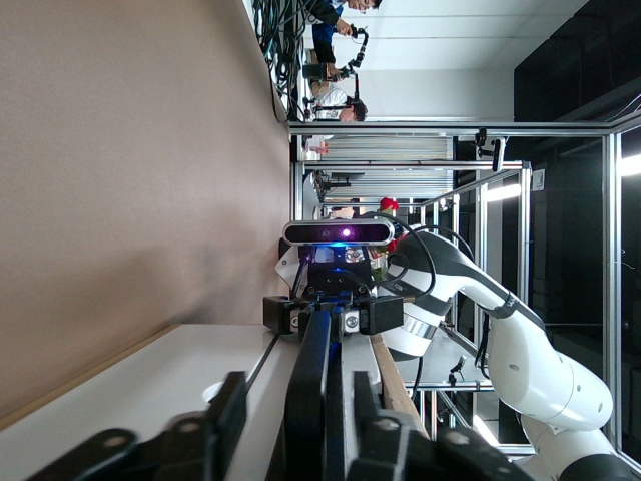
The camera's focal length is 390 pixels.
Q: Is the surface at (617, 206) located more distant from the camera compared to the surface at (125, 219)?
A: yes
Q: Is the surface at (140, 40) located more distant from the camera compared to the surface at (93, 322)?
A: yes
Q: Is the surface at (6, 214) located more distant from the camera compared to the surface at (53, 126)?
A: no
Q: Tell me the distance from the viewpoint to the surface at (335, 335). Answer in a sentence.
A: Measured from the camera, the surface at (335, 335) is 23.4 centimetres away.
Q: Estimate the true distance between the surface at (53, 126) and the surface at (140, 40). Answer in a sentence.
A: The surface at (53, 126) and the surface at (140, 40) are 15.2 centimetres apart.
